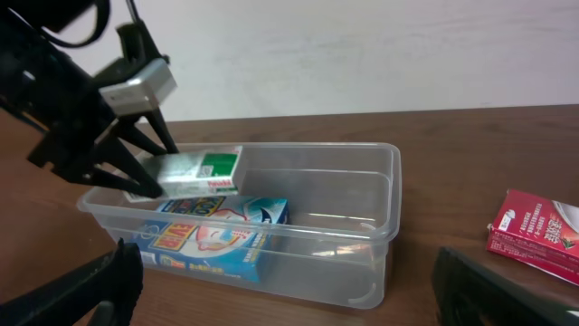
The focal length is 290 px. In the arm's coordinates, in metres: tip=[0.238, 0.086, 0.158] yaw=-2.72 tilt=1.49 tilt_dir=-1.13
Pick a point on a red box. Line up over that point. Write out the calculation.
Red box: pixel (534, 236)
Spot straight below the gripper: below the image
Gap right in the image: about 0.181 m
Gap up in the image: about 0.120 m
Image right, in the arm's axes = (cos(yaw), sin(yaw)) = (cos(-2.72), sin(-2.72)) = (-0.912, -0.409)
Image up, in the arm's axes = (-sin(yaw), cos(yaw)) = (0.409, -0.912)
Move = gap right * image right + gap up * image up = 0.181 * (-0.912, -0.409) + 0.120 * (0.409, -0.912) = (-0.116, -0.183) m
New position = tip + move = (0.238, 0.086) + (-0.116, -0.183) = (0.122, -0.097) m
Length of the move = sqrt((-0.116)^2 + (-0.183)^2) = 0.217 m
Lined up to begin with (within 0.02 m)? 0.217 >= 0.02, so no
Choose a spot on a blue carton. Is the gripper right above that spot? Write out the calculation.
Blue carton: pixel (184, 245)
Spot straight below the gripper: below the image
Gap right in the image: about -0.138 m
Gap up in the image: about 0.157 m
Image right, in the arm's axes = (cos(yaw), sin(yaw)) = (cos(-2.72), sin(-2.72)) = (-0.912, -0.409)
Image up, in the arm's axes = (-sin(yaw), cos(yaw)) = (0.409, -0.912)
Move = gap right * image right + gap up * image up = -0.138 * (-0.912, -0.409) + 0.157 * (0.409, -0.912) = (0.190, -0.087) m
New position = tip + move = (0.238, 0.086) + (0.190, -0.087) = (0.428, -0.001) m
Length of the move = sqrt(0.190^2 + (-0.087)^2) = 0.209 m
Lined up (within 0.02 m)? 0.209 >= 0.02, so no
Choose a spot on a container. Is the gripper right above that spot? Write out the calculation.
Container: pixel (336, 179)
Spot straight below the gripper: below the image
Gap right in the image: about 0.031 m
Gap up in the image: about 0.216 m
Image right, in the arm's axes = (cos(yaw), sin(yaw)) = (cos(-2.72), sin(-2.72)) = (-0.912, -0.409)
Image up, in the arm's axes = (-sin(yaw), cos(yaw)) = (0.409, -0.912)
Move = gap right * image right + gap up * image up = 0.031 * (-0.912, -0.409) + 0.216 * (0.409, -0.912) = (0.060, -0.210) m
New position = tip + move = (0.238, 0.086) + (0.060, -0.210) = (0.298, -0.124) m
Length of the move = sqrt(0.060^2 + (-0.210)^2) = 0.218 m
Lined up (within 0.02 m)? 0.218 >= 0.02, so no
